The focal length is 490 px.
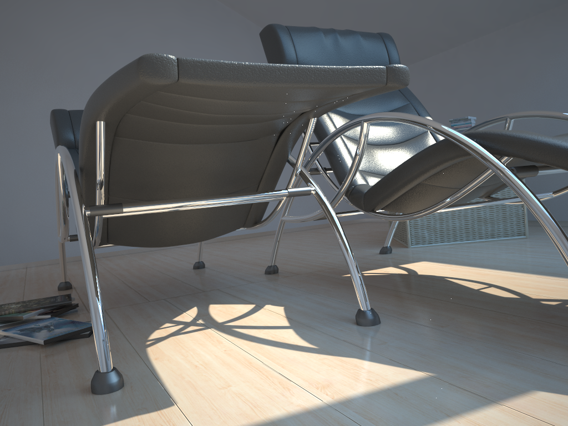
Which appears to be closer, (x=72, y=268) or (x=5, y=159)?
(x=72, y=268)

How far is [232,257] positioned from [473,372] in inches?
98.8

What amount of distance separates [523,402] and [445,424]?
6.6 inches

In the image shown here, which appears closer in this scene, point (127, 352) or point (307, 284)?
point (127, 352)

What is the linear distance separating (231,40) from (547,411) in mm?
4520

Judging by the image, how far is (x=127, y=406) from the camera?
1048mm

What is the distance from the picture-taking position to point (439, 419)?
87 cm

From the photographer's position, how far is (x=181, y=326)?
5.49 ft

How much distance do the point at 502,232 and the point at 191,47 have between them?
10.4 ft

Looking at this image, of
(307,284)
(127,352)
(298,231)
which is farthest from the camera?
(298,231)

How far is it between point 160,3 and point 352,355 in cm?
415

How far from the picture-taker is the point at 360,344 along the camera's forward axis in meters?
1.31

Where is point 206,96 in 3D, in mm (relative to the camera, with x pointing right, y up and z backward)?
(-162, 243, -1024)

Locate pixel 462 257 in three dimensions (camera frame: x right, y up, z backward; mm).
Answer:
(927, -231, -2548)

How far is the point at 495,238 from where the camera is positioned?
3068 millimetres

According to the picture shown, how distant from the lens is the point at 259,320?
5.42 feet

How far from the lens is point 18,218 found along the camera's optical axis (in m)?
3.95

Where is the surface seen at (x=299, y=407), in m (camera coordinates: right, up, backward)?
(0.03, -0.38, -0.96)

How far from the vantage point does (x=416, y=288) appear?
1.92m

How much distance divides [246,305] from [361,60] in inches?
56.1

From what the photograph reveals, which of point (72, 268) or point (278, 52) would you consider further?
point (72, 268)

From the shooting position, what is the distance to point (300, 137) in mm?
5129

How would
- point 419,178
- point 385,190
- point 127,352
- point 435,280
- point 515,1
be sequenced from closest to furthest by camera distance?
point 127,352
point 419,178
point 385,190
point 435,280
point 515,1
